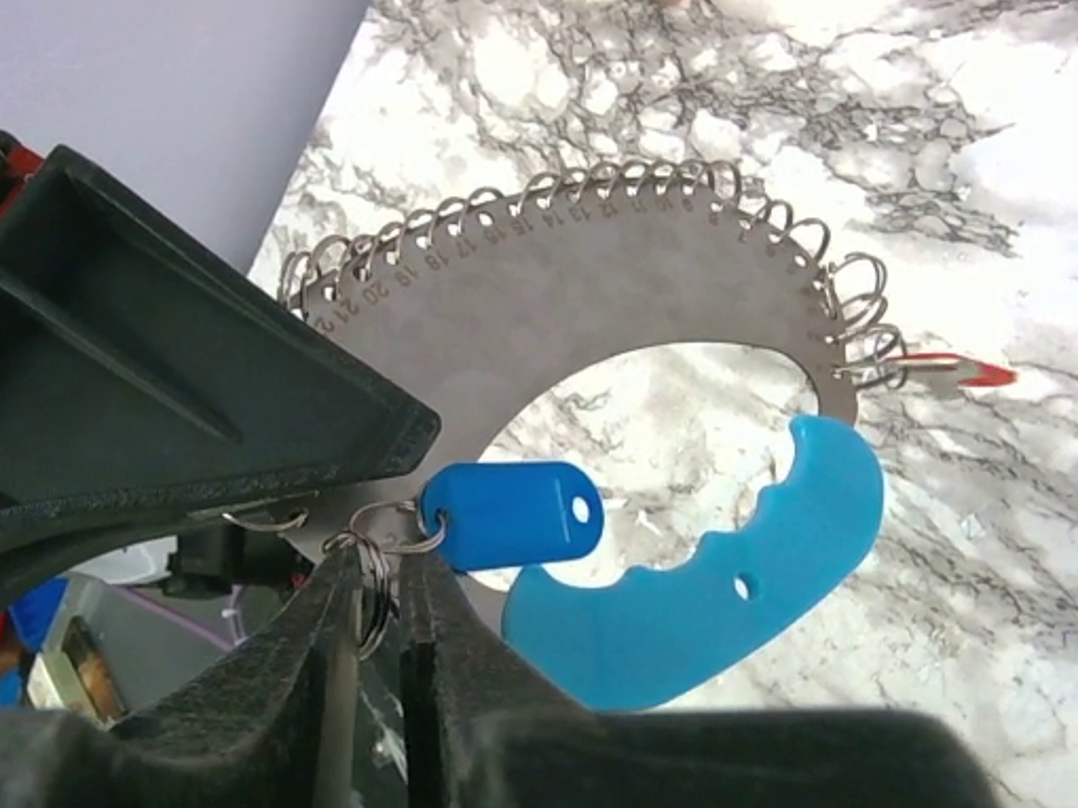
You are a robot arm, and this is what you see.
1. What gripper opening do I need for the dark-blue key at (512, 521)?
2.1 cm
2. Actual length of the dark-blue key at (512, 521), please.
3.8 cm
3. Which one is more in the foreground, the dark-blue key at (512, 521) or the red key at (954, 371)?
the dark-blue key
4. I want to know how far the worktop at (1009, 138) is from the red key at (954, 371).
10.3 cm
